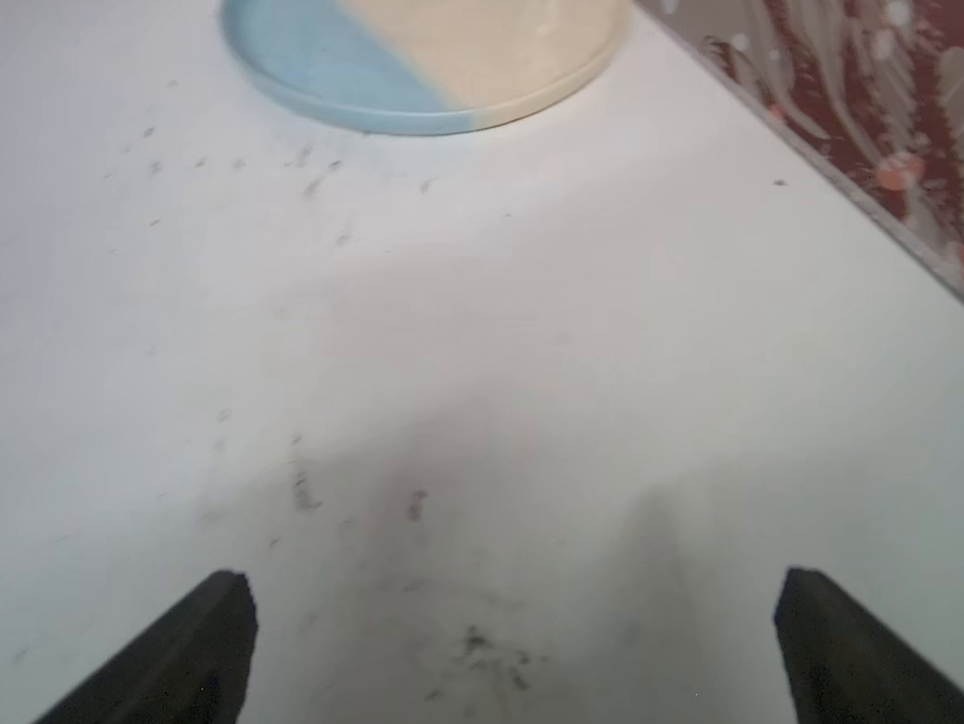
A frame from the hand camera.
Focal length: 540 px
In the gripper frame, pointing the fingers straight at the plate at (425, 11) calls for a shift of 2.0 in left and 3.4 in up.
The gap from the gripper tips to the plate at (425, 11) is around 11.2 in.
